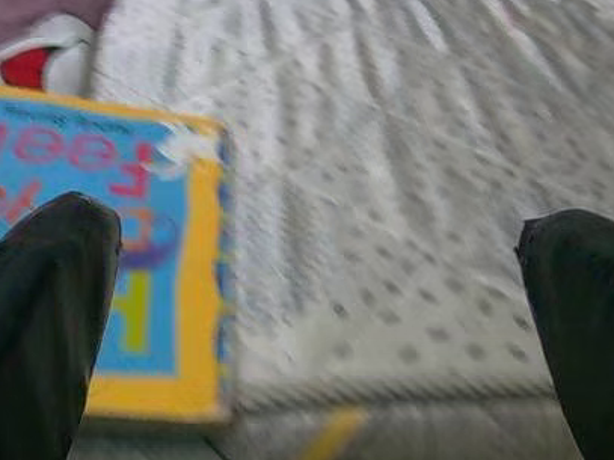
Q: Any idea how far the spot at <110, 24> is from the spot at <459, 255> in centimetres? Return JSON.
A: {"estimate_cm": 31.5}
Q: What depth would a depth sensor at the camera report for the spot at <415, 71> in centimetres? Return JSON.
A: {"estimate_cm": 44.7}
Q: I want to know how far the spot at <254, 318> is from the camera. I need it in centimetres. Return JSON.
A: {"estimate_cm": 25.8}
